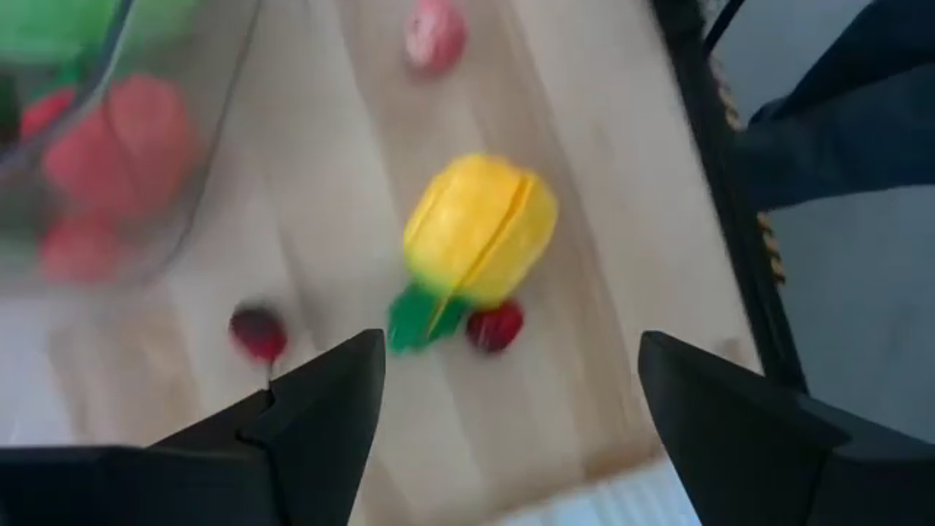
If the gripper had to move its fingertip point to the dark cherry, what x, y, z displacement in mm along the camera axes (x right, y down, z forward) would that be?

[-85, 3, 57]

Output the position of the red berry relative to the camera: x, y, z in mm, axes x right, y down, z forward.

[10, 22, 181]

